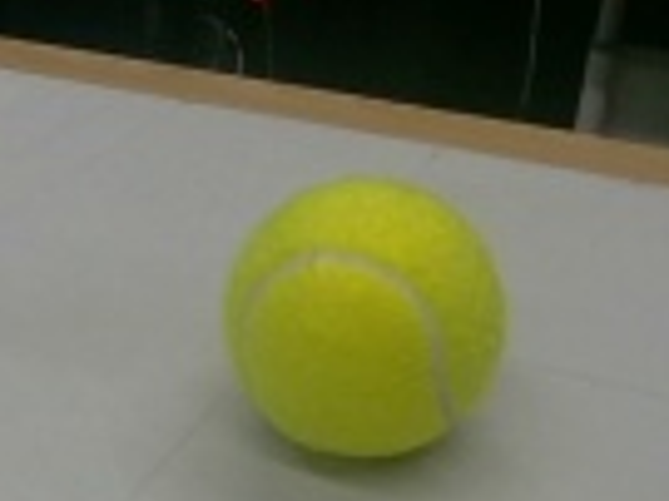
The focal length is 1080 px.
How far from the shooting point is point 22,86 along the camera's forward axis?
0.50m

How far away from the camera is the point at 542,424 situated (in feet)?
0.93

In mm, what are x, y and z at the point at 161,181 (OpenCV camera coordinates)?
(-66, -26, 407)

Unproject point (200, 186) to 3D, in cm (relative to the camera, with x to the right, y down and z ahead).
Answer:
(-5.1, -2.4, 40.6)

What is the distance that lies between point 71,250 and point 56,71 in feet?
0.75

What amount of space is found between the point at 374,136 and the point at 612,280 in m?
0.14

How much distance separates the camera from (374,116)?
525mm

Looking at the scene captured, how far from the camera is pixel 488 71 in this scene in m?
1.71

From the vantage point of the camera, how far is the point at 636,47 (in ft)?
5.28

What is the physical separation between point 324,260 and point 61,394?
9.2cm

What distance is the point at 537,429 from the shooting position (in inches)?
11.12

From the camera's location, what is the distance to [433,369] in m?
0.24

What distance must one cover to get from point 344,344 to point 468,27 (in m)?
1.53

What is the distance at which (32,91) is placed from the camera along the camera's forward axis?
489 millimetres

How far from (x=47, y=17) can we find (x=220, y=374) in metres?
1.35

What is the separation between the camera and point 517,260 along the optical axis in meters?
0.36

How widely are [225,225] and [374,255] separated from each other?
0.15m

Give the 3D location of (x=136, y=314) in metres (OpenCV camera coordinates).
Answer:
(-0.060, 0.019, 0.320)
